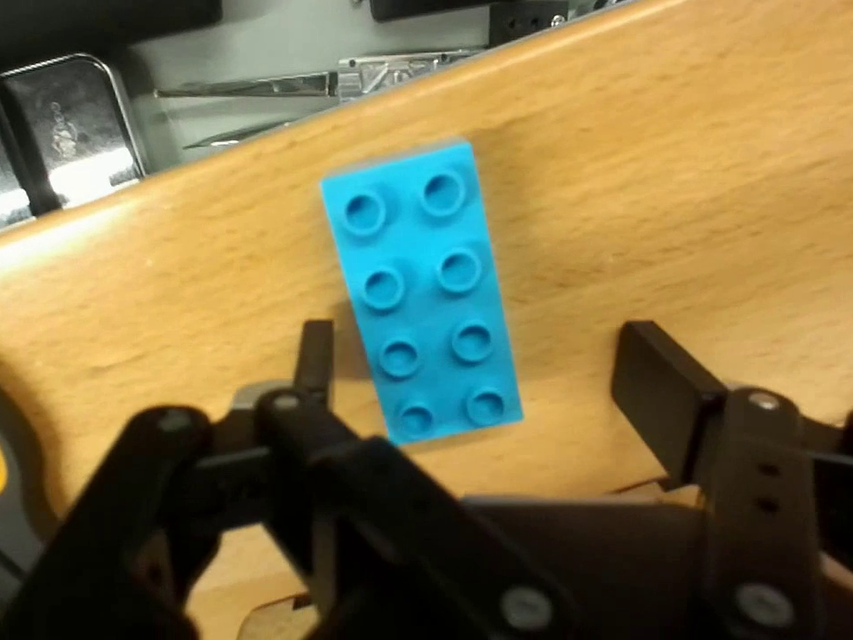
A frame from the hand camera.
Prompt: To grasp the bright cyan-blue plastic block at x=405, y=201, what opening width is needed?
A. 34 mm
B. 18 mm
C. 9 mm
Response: A

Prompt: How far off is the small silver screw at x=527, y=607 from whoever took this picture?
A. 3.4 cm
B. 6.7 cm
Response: B

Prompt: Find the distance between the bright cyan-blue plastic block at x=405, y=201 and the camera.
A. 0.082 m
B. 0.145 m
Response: B

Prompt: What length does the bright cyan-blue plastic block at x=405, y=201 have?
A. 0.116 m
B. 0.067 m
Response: B

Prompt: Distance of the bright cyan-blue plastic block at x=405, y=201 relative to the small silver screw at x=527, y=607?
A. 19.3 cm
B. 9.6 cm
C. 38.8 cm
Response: B

